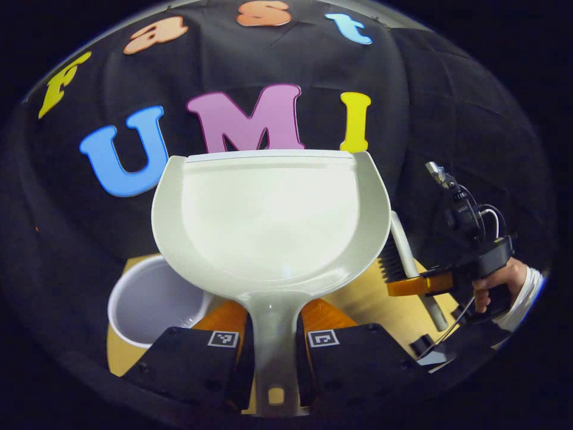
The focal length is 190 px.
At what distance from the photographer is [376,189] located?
139 mm

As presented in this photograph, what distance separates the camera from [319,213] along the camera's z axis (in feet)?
0.478

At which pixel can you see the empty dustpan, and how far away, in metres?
(271, 221), 0.142 metres

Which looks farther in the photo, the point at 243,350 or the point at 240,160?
the point at 240,160

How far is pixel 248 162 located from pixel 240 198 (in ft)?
0.110

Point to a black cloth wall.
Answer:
(439, 107)

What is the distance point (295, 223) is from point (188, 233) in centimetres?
8.4

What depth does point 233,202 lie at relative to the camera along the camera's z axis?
141 millimetres

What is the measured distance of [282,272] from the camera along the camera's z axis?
13.3 centimetres

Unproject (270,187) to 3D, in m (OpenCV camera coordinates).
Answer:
(-0.012, -0.024, 0.145)

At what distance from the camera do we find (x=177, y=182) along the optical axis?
13.5cm

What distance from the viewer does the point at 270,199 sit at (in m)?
0.144

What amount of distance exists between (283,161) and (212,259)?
0.334 feet

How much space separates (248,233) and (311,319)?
0.267 feet

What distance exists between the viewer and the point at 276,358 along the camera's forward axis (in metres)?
0.076

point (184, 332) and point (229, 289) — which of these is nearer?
point (184, 332)

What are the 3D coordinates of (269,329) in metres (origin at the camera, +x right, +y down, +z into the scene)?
(-0.008, 0.072, 0.087)

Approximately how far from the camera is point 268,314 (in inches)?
3.67

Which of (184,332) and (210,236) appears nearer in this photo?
(184,332)
